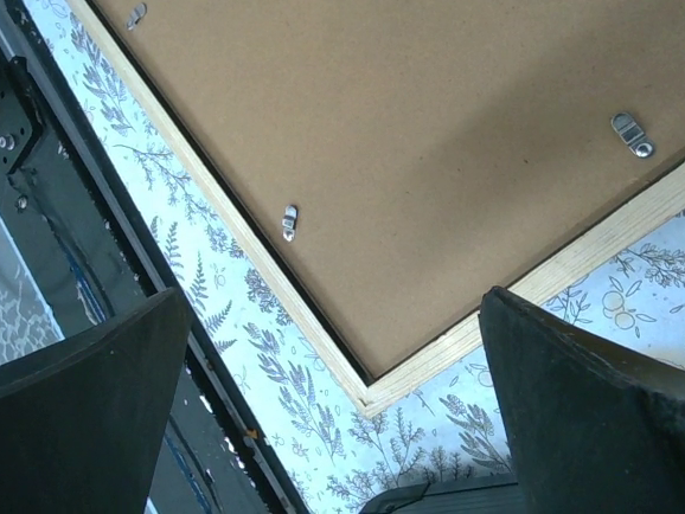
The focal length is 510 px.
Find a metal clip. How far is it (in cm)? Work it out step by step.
Position in the image: (628, 129)
Endpoints: (617, 115), (650, 156)
Size in pixels = √((650 - 617)² + (156 - 115)²) = 53 px
Physical size ≈ 2.2 cm
Depth = focal length · physical size / size in pixels = 510 · 2.2 / 53 = 21.2 cm
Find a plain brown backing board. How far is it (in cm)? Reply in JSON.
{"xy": [395, 82], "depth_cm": 27.5}
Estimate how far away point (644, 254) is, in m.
0.233
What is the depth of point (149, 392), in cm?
11.9
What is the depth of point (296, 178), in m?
0.314
